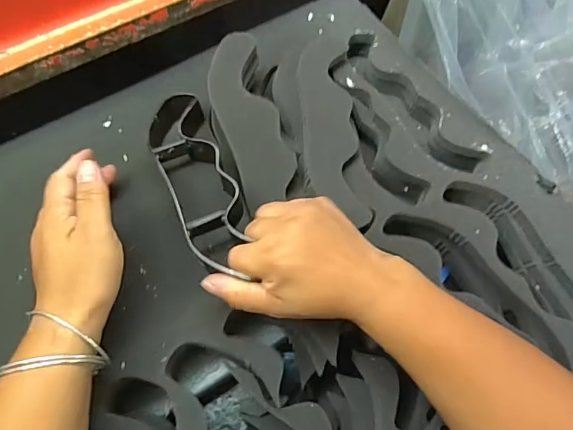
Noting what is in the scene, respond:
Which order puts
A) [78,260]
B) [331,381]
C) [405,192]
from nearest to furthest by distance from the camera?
[78,260] → [331,381] → [405,192]

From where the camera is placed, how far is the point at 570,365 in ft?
1.160

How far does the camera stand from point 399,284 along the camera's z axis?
30.3 centimetres

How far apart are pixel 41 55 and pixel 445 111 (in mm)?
380

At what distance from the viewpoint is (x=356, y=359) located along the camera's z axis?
37.2 centimetres

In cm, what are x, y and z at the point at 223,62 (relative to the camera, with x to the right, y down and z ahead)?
(-5.8, -13.9, 39.5)

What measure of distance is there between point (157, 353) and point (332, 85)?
29.1 centimetres

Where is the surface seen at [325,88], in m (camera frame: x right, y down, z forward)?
(0.038, -0.123, 0.421)

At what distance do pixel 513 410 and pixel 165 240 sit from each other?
11.74 inches

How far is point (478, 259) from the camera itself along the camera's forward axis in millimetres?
386

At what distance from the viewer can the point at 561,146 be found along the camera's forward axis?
477mm

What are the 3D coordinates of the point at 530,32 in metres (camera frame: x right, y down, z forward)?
(0.287, -0.214, 0.504)

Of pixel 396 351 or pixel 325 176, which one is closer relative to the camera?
pixel 396 351

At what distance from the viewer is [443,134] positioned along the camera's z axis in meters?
0.433

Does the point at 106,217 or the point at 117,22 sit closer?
the point at 106,217

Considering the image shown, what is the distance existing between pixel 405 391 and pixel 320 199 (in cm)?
17.3

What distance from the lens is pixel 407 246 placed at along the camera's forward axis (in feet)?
1.250

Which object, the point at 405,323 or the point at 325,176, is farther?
the point at 325,176

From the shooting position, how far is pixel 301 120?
0.414 meters

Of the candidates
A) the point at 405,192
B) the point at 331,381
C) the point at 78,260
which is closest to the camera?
the point at 78,260

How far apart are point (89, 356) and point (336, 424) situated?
0.213m

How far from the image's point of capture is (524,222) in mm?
399

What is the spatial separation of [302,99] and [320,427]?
286mm
